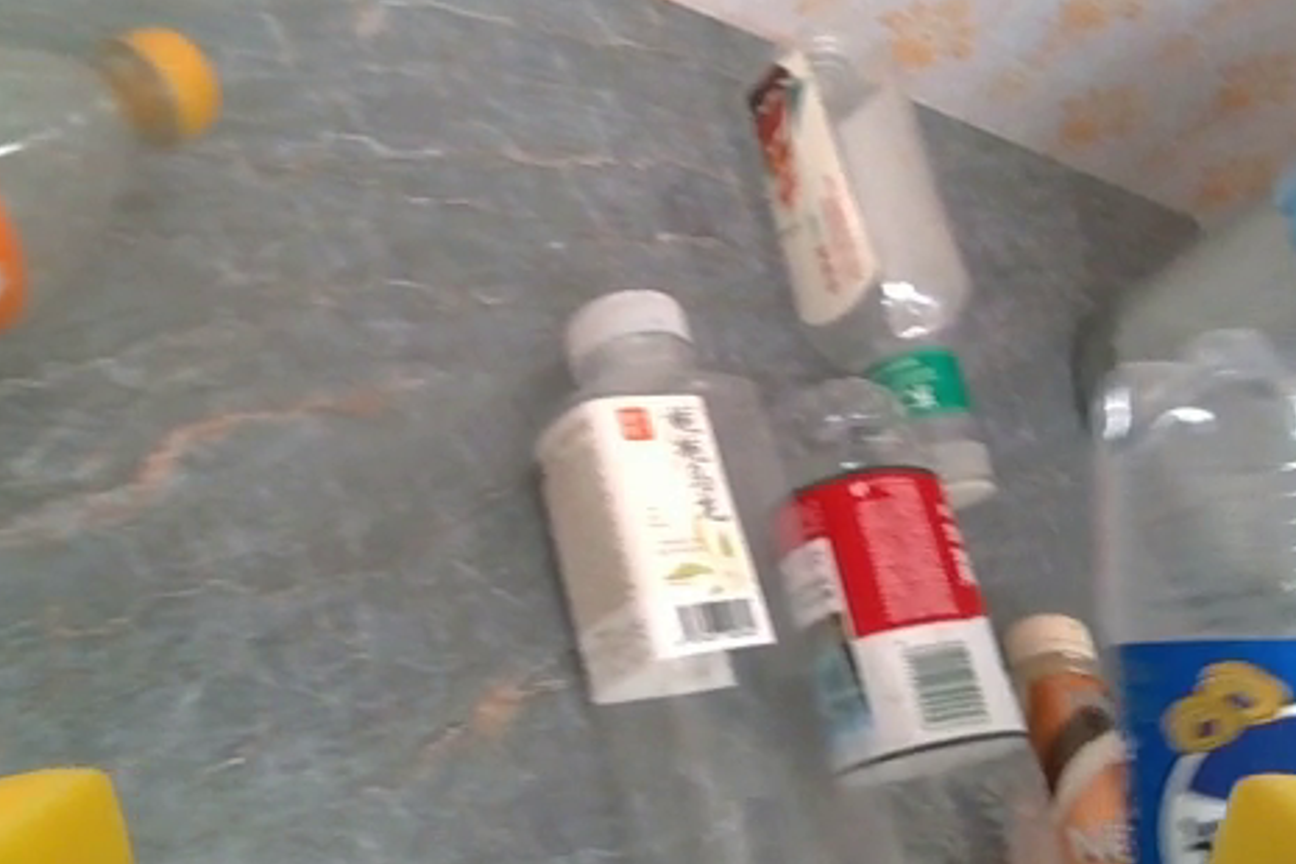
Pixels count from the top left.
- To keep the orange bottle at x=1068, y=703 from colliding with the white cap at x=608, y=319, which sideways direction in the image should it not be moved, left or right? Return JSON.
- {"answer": "left"}
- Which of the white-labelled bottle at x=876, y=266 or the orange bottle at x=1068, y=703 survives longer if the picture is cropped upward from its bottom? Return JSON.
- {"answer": "the white-labelled bottle"}
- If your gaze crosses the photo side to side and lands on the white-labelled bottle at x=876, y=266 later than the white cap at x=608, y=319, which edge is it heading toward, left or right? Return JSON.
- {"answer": "right"}
